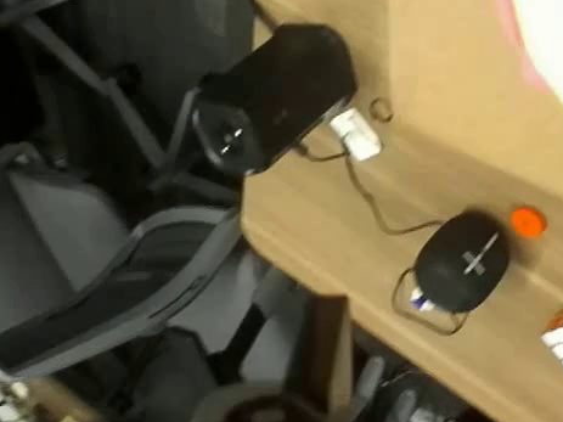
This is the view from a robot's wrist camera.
In camera coordinates, the point at (209,354) has a depth of 1.83 m.
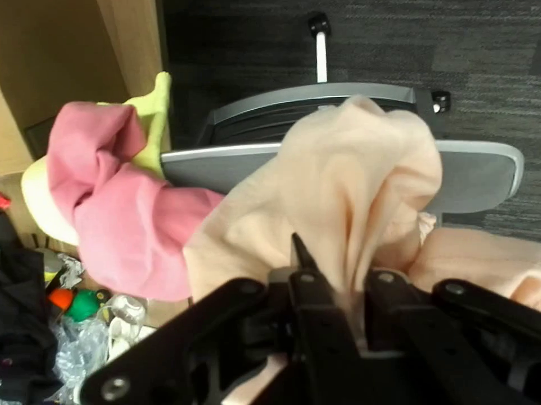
In camera coordinates, the point at (268,107) has a depth of 0.88 m.
